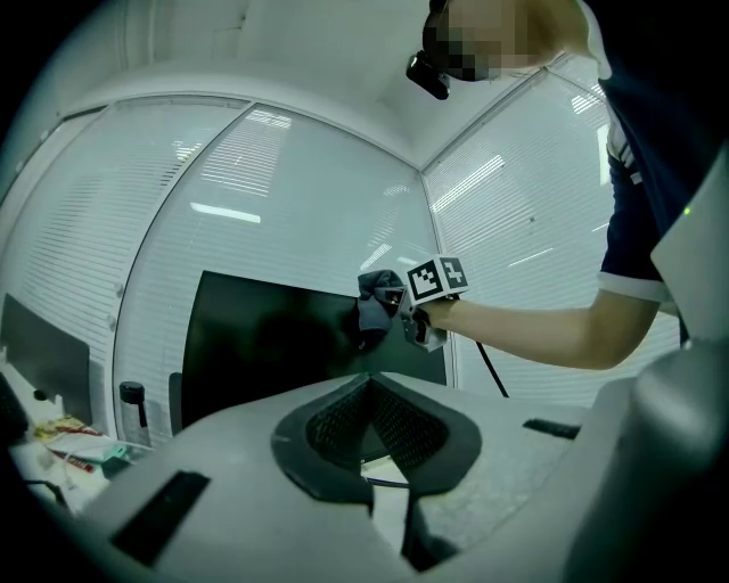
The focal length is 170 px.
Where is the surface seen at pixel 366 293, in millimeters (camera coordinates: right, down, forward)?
(2, 12, 396)

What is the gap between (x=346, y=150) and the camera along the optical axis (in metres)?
0.852

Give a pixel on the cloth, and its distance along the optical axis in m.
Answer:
(374, 305), 0.390 m

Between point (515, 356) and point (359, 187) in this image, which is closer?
point (515, 356)

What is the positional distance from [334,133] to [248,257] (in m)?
0.971

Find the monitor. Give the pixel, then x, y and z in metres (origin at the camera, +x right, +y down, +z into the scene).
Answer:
(273, 343), at (-0.166, 0.101, 0.283)

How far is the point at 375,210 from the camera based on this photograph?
0.808 metres

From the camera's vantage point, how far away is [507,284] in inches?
24.53

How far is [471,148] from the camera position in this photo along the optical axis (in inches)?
31.93

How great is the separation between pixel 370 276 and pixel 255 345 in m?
0.274

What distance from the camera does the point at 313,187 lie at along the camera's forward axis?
2.198ft

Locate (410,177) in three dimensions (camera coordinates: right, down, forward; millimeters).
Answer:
(327, -804, 1098)

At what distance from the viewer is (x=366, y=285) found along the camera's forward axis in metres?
0.392

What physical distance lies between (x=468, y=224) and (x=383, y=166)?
0.643 metres

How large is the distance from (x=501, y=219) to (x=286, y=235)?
3.105 ft

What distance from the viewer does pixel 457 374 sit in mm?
732

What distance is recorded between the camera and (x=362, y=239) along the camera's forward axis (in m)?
0.716

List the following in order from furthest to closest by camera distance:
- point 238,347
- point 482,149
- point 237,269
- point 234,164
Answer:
point 482,149
point 234,164
point 237,269
point 238,347

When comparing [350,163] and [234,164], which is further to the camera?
[350,163]
